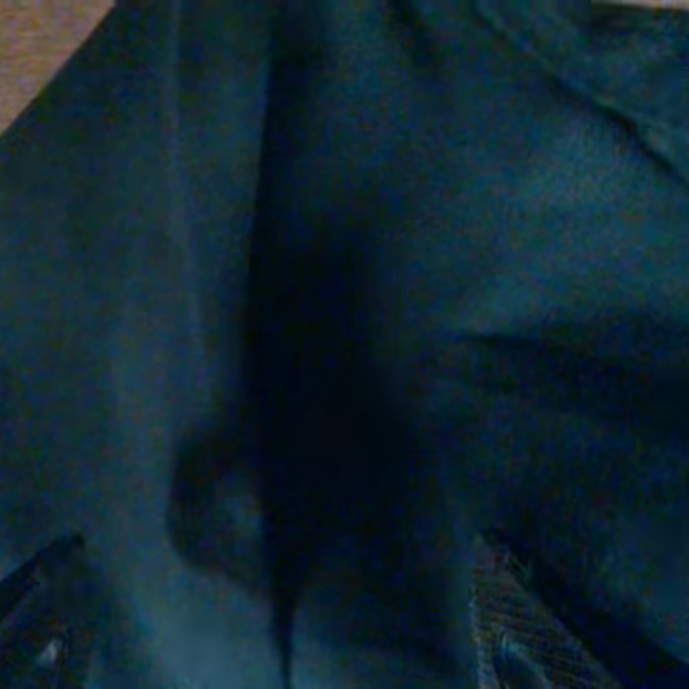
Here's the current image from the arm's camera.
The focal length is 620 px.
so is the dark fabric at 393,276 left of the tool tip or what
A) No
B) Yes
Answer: A
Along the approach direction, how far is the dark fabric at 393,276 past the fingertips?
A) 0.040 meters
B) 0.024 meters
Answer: A
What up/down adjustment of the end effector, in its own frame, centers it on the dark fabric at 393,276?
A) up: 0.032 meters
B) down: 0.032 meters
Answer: A
